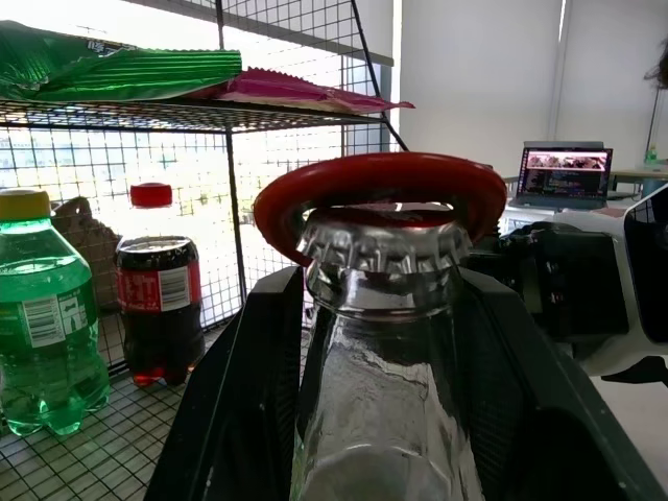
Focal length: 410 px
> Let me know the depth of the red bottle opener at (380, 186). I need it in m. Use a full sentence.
The red bottle opener at (380, 186) lies at roughly 0.069 meters from the camera.
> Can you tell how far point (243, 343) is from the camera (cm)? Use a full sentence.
The depth of point (243, 343) is 6.9 centimeters.
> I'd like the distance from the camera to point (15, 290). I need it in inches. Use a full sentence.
From the lens, point (15, 290) is about 9.3 inches away.
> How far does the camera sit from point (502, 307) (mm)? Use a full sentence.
Point (502, 307) sits 74 millimeters from the camera.
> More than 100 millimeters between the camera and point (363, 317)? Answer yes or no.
No
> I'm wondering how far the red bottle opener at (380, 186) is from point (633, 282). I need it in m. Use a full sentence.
Measured point to point, point (633, 282) and the red bottle opener at (380, 186) are 0.113 meters apart.
